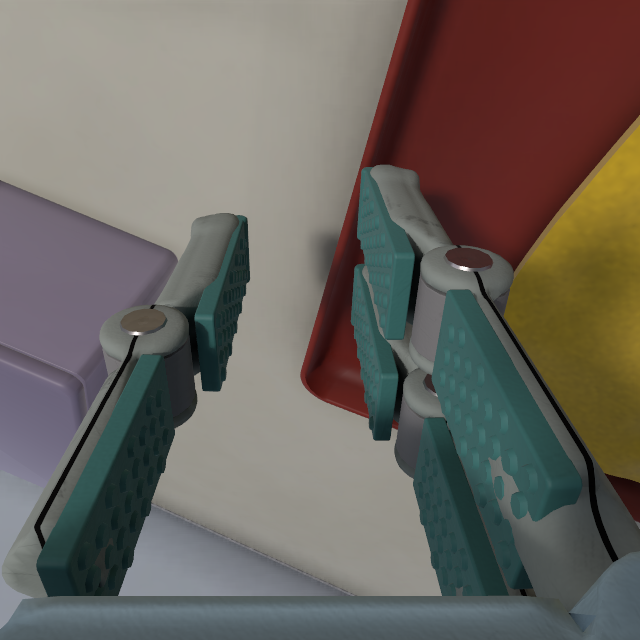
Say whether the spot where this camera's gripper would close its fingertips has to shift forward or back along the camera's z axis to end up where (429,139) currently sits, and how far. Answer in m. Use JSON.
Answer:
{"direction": "forward", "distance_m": 0.033}

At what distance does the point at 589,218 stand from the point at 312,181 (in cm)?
8.7

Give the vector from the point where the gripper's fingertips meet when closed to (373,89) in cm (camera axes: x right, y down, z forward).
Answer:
(2.0, -5.8, 3.1)

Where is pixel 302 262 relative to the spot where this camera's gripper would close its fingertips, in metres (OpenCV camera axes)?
(-0.003, -0.013, 0.086)

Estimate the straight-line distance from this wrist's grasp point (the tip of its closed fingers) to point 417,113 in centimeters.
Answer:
6.5

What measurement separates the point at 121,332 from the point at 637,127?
0.131m

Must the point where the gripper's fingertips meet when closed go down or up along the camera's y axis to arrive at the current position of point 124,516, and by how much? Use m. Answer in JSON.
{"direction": "down", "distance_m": 0.035}

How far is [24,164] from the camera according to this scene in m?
0.226

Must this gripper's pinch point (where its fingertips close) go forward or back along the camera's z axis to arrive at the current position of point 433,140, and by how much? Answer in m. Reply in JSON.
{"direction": "forward", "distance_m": 0.033}

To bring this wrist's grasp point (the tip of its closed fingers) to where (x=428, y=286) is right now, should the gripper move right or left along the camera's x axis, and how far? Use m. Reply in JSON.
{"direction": "right", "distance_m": 0.022}

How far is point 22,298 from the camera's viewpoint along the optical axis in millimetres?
200

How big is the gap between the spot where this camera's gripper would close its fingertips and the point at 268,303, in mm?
110

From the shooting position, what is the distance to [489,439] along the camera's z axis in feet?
0.217

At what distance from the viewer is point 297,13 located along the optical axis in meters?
0.153

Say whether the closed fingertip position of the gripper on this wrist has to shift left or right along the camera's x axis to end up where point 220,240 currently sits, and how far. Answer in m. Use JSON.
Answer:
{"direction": "left", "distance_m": 0.018}

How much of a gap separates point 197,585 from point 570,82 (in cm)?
41.8

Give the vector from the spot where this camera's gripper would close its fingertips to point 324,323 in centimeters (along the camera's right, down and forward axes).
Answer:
(0.6, 1.0, 8.2)

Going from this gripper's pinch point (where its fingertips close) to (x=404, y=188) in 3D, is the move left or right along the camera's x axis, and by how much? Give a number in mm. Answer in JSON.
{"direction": "right", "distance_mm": 22}

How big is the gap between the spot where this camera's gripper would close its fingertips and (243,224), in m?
0.021

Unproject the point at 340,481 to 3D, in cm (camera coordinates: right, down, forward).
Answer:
(1.2, 9.5, 32.8)
